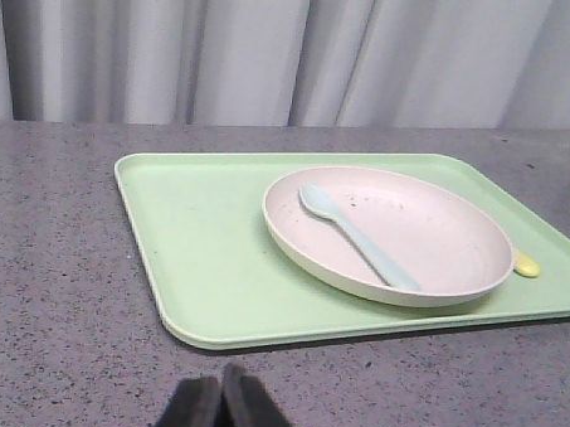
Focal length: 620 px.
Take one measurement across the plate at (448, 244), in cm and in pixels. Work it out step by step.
True size ~ 19.3 cm
Edges: (264, 206), (512, 268)
Apparent size = sqrt((512 - 264)**2 + (268 - 206)**2) = 256 px
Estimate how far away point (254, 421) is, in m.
0.098
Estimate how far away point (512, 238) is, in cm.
55.6
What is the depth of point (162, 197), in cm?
54.0
